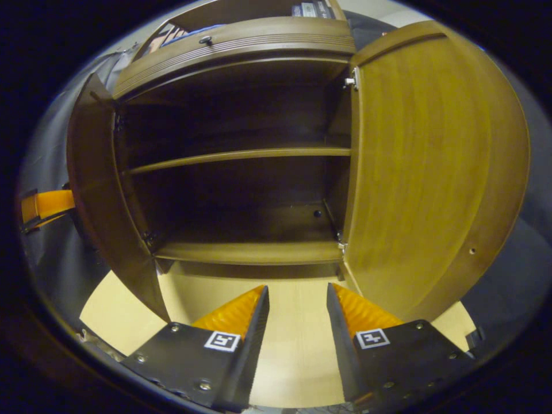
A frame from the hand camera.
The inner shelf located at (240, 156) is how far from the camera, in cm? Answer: 29.6 cm.
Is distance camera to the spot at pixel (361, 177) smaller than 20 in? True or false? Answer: True
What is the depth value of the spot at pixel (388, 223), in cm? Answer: The spot at pixel (388, 223) sits about 19.7 cm away.
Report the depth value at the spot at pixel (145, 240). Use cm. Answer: The depth is 40.0 cm.
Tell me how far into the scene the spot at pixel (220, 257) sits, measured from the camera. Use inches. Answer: The camera is 17.5 in from the spot at pixel (220, 257).
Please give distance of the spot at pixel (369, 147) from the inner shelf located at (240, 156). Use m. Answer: About 0.206 m apart.
